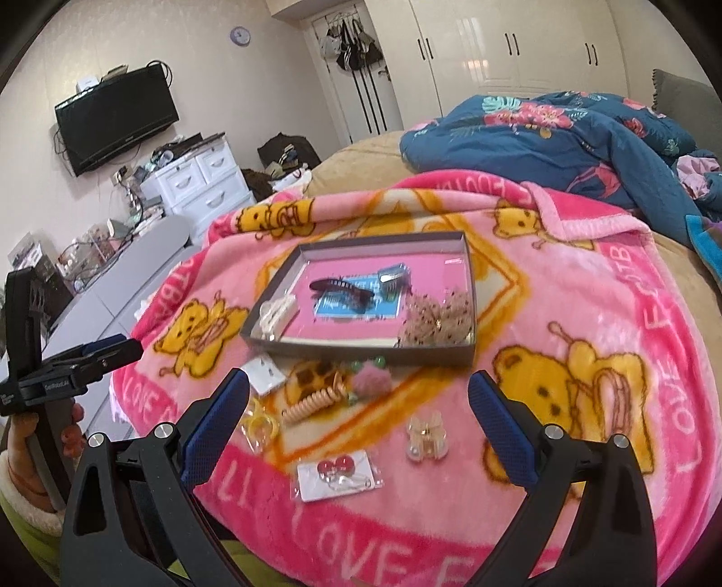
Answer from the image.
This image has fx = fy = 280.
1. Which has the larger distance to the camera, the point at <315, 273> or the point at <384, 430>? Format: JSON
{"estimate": "point at <315, 273>"}
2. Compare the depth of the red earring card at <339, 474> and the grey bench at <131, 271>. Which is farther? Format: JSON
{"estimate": "grey bench"}
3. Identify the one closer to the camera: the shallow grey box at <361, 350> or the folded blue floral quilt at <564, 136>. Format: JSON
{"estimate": "shallow grey box"}
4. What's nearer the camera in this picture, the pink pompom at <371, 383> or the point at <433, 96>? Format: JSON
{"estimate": "pink pompom at <371, 383>"}
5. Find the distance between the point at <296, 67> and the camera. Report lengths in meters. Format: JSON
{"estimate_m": 2.235}
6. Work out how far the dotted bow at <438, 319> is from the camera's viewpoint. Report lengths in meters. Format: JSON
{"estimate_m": 0.316}
